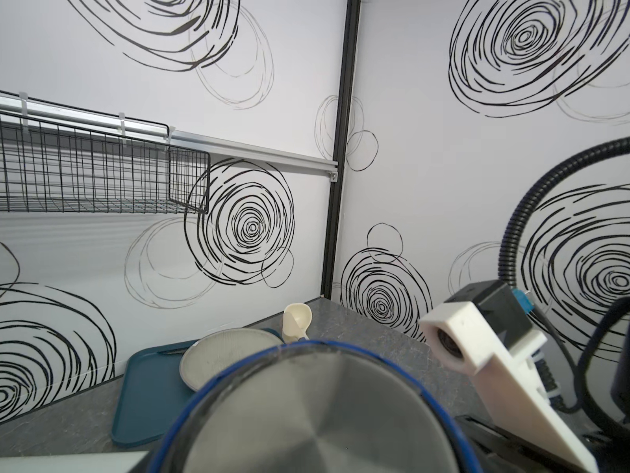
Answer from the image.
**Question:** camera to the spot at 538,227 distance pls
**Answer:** ~56.1 centimetres.

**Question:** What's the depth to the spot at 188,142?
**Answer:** ~51.5 centimetres.

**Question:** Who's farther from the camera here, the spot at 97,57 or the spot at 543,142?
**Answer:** The spot at 543,142.

